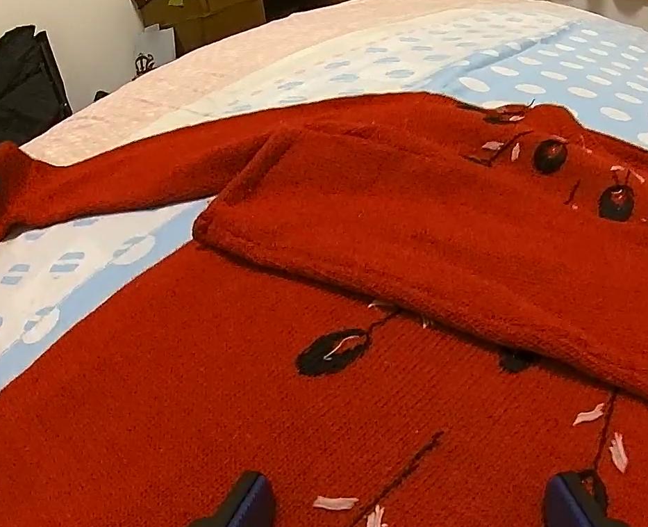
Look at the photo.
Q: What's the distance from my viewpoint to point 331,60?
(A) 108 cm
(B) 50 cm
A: (B)
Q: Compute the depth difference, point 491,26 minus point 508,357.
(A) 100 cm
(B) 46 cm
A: (B)
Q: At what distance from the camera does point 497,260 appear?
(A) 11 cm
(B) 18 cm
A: (B)
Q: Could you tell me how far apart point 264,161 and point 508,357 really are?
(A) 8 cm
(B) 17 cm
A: (B)
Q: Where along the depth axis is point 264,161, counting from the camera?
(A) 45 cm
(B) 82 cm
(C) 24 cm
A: (C)
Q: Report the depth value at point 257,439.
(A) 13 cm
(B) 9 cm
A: (A)
